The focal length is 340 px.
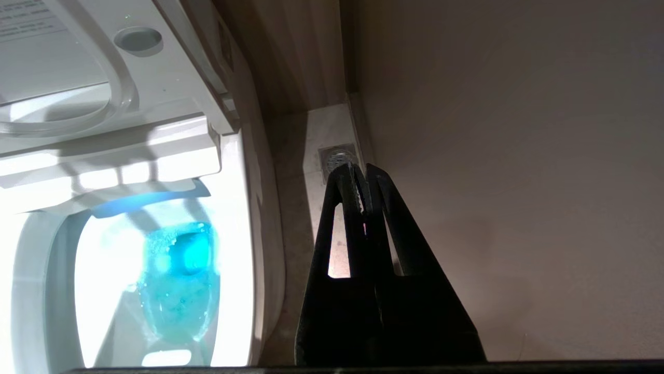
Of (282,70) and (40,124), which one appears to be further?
(282,70)

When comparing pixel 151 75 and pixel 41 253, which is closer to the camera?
pixel 151 75

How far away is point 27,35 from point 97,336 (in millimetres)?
455

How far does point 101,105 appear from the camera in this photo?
44.2cm

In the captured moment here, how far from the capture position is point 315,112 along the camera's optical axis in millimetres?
988

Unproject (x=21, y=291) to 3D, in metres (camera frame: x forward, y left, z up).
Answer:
(0.462, 0.436, -0.144)

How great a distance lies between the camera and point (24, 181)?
469 mm

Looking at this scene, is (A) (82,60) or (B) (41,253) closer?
(A) (82,60)

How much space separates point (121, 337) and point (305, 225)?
454 mm

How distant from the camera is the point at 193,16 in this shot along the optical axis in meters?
0.353

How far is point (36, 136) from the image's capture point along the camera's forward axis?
0.415m

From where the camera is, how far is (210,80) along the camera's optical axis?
0.403 metres

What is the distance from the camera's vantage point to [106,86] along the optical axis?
456 millimetres

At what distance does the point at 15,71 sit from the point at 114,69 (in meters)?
0.186

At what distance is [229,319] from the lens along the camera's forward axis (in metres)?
0.413

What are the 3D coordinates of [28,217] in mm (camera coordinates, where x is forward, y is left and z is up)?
(478, 440, -42)

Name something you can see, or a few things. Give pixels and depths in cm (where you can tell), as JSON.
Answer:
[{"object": "floor drain", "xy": [337, 156]}, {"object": "toilet bowl", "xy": [244, 218], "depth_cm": 45.5}, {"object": "wall", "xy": [519, 182]}]

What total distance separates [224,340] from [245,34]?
0.565m
